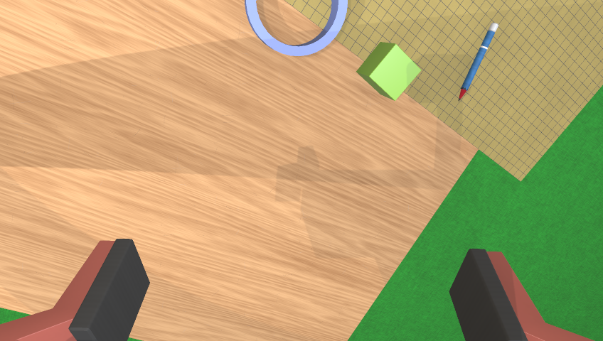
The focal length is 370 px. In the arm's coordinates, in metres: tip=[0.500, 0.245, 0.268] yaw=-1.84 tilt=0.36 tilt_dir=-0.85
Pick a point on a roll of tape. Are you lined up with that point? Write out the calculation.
Roll of tape: at (308, 46)
Where the gripper would land: (246, 97)
Gap right in the picture: about 0.058 m
Gap up in the picture: about 0.052 m
Picture right, in the arm's axes = (cos(yaw), sin(yaw)) = (cos(-1.84), sin(-1.84)) = (-0.266, -0.964)
Picture up, in the arm's axes = (-sin(yaw), cos(yaw)) = (0.964, -0.266)
Move = gap right * picture right + gap up * picture up = 0.058 * (-0.266, -0.964) + 0.052 * (0.964, -0.266) = (0.035, -0.070) m
Target = tip + move = (0.500, 0.245) + (0.035, -0.070) = (0.535, 0.175) m
Distance to move = sqrt(0.035^2 + (-0.070)^2) = 0.078 m
Lined up (within 0.02 m)? 0.078 >= 0.02, so no
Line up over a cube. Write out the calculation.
Cube: at (388, 70)
Where the gripper would land: (246, 97)
Gap right in the picture: about 0.135 m
Gap up in the picture: about 0.032 m
Picture right, in the arm's axes = (cos(yaw), sin(yaw)) = (cos(-1.84), sin(-1.84)) = (-0.266, -0.964)
Picture up, in the arm's axes = (-sin(yaw), cos(yaw)) = (0.964, -0.266)
Move = gap right * picture right + gap up * picture up = 0.135 * (-0.266, -0.964) + 0.032 * (0.964, -0.266) = (-0.005, -0.139) m
Target = tip + move = (0.500, 0.245) + (-0.005, -0.139) = (0.495, 0.106) m
Distance to move = sqrt((-0.005)^2 + (-0.139)^2) = 0.139 m
Lined up before the move (within 0.02 m)? 0.139 >= 0.02, so no
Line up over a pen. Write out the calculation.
Pen: at (478, 59)
Where the gripper would land: (246, 97)
Gap right in the picture: about 0.253 m
Gap up in the picture: about 0.041 m
Picture right, in the arm's axes = (cos(yaw), sin(yaw)) = (cos(-1.84), sin(-1.84)) = (-0.266, -0.964)
Picture up, in the arm's axes = (-sin(yaw), cos(yaw)) = (0.964, -0.266)
Move = gap right * picture right + gap up * picture up = 0.253 * (-0.266, -0.964) + 0.041 * (0.964, -0.266) = (-0.028, -0.255) m
Target = tip + move = (0.500, 0.245) + (-0.028, -0.255) = (0.472, -0.010) m
Distance to move = sqrt((-0.028)^2 + (-0.255)^2) = 0.257 m
Lined up before the move (within 0.02 m)? 0.257 >= 0.02, so no
